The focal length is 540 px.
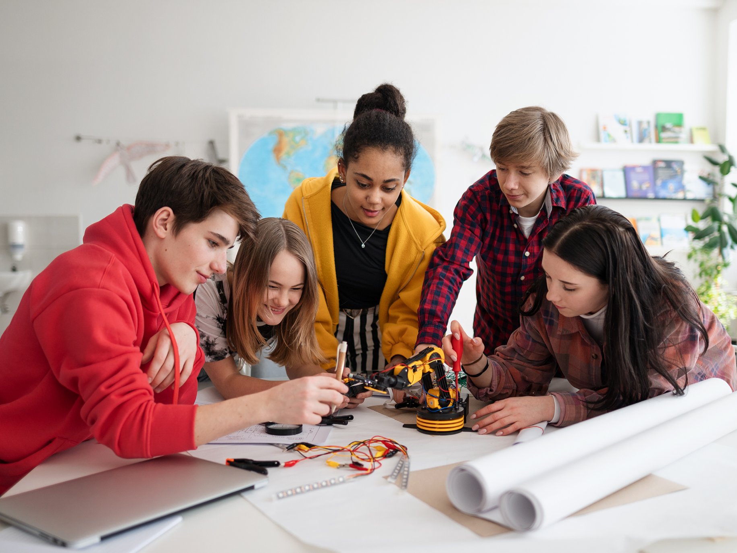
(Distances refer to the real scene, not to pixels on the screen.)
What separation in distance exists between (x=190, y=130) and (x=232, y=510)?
3.83 m

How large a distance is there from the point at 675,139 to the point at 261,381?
4387 millimetres

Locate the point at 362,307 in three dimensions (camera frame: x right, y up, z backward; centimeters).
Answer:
(-2, -11, -199)

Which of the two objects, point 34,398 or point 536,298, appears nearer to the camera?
point 34,398

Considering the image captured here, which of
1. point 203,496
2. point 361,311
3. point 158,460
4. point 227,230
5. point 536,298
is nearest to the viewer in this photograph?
point 203,496

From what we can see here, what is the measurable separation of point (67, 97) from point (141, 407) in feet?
13.1

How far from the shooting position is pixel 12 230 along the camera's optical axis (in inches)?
159

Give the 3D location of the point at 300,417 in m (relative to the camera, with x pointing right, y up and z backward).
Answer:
(-0.13, -0.26, -1.02)

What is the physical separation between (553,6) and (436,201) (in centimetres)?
187

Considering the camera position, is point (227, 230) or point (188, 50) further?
point (188, 50)

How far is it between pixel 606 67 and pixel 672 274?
373cm

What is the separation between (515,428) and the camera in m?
1.24

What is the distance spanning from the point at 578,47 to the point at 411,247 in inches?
135

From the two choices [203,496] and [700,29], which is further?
[700,29]

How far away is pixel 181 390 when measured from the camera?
136 centimetres

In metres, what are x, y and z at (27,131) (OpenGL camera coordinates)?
(-2.57, 1.09, -4.13)

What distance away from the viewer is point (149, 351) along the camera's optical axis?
3.94 ft

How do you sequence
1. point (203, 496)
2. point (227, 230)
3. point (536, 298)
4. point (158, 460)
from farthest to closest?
1. point (536, 298)
2. point (227, 230)
3. point (158, 460)
4. point (203, 496)

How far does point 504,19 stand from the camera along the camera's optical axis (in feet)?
14.3

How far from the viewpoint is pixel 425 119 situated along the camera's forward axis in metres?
4.27

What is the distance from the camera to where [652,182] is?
14.7 ft

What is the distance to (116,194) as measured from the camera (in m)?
4.20

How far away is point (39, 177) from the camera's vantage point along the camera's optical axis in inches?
163
